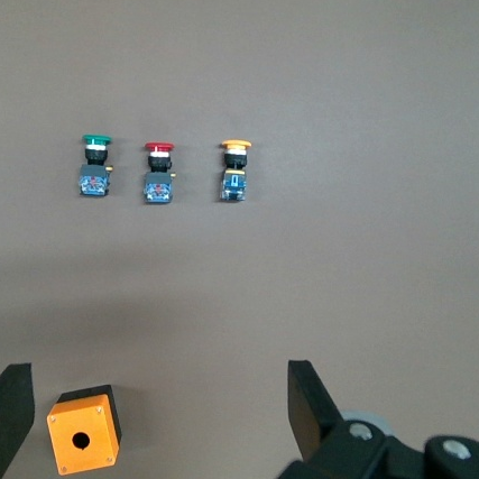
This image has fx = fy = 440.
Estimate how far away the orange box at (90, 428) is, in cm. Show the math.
True span ≈ 8.5 cm
Edges: (51, 436), (118, 423)
Span in pixels = sqrt((118 - 51)^2 + (436 - 423)^2) = 68 px
Distance from the camera = focal length * true span / span in pixels = 440 * 8.5 / 68 = 55.0 cm
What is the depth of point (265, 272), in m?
0.596
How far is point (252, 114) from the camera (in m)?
0.587
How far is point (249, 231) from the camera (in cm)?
59.4
